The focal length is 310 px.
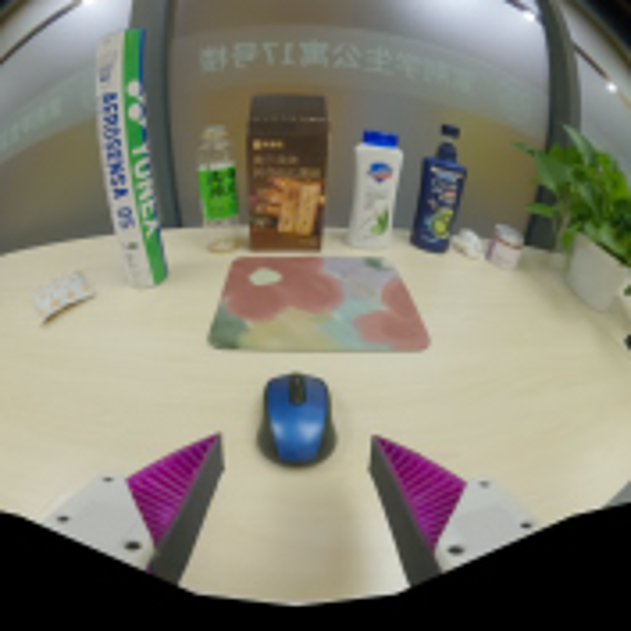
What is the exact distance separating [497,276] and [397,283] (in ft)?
0.739

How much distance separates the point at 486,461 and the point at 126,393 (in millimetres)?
354

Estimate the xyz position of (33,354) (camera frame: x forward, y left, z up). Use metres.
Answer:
(0.286, 0.380, -0.051)

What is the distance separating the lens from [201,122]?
53.7 centimetres

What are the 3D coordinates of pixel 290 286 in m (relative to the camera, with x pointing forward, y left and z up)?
(0.422, 0.033, 0.039)

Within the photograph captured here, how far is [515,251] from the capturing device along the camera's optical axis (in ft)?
1.631

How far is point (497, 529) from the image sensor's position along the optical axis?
0.210 ft

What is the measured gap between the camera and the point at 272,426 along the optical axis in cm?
21.9

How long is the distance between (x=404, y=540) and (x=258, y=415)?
0.648 ft

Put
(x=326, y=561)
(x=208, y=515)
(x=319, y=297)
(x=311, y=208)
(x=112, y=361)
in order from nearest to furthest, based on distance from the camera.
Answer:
(x=326, y=561)
(x=208, y=515)
(x=112, y=361)
(x=319, y=297)
(x=311, y=208)

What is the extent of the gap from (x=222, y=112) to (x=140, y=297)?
16.78 inches

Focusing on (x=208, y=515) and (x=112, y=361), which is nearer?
(x=208, y=515)

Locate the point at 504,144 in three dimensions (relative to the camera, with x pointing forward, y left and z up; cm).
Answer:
(56.6, -47.0, 41.9)

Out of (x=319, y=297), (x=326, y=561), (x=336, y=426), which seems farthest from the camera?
(x=319, y=297)

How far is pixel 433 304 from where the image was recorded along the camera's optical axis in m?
0.412

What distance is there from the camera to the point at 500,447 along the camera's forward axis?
240 millimetres

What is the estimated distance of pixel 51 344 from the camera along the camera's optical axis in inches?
12.04

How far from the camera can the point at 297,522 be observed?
0.627 feet

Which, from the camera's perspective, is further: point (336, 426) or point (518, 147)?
point (518, 147)

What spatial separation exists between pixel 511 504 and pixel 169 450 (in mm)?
250

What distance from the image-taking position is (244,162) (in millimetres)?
609

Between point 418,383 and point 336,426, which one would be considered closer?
point 336,426

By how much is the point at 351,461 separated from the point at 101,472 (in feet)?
0.715
